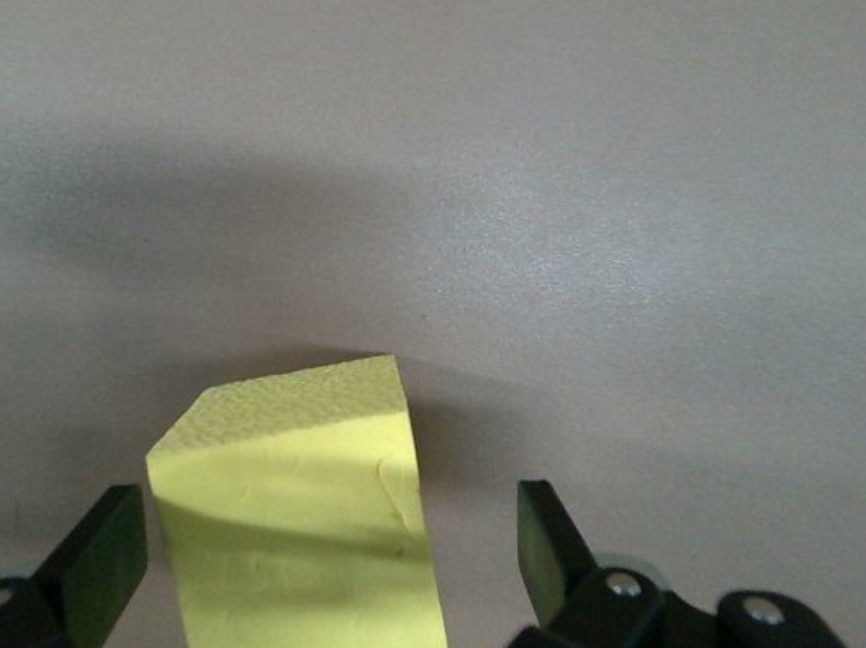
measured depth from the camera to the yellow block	0.140 metres
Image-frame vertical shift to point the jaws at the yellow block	up
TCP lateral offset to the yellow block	0.009 metres to the left
